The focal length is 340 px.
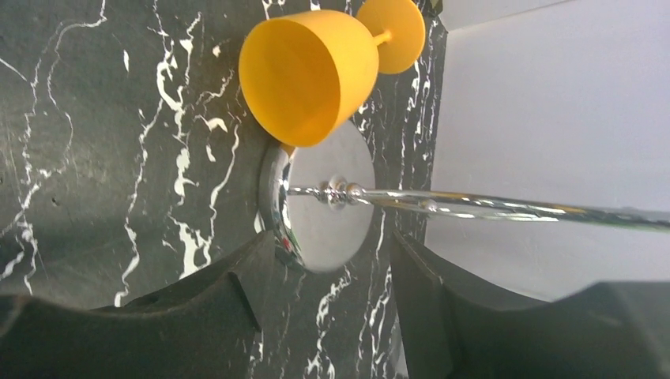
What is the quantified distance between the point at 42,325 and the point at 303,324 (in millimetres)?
293

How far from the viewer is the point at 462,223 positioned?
512 millimetres

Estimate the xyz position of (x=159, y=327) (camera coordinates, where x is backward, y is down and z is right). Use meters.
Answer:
(-0.057, 0.022, -0.029)

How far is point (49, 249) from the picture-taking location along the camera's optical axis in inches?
6.25

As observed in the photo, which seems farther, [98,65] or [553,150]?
[553,150]

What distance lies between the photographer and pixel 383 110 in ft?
1.35

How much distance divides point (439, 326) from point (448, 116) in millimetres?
529

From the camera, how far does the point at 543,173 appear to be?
46.3 centimetres

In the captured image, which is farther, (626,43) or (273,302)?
(626,43)

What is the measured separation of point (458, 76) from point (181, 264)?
0.52 meters

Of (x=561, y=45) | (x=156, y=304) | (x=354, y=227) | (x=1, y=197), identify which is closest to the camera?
(x=156, y=304)

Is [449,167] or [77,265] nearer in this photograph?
[77,265]

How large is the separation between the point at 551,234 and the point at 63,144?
0.50 meters

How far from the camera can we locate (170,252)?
206 millimetres

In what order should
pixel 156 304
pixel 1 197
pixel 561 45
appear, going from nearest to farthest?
pixel 156 304 < pixel 1 197 < pixel 561 45

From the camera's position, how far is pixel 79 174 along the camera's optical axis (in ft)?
0.55

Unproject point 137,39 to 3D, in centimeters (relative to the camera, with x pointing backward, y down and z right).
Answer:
(-18.5, -8.4, -10.8)

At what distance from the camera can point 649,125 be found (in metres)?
0.41

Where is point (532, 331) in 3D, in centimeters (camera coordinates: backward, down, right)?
(-4.8, 2.0, 2.8)

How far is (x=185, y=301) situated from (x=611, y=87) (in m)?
0.56

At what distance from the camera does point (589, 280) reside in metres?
0.41

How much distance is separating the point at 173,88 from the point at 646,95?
529mm

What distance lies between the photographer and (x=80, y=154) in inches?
6.56
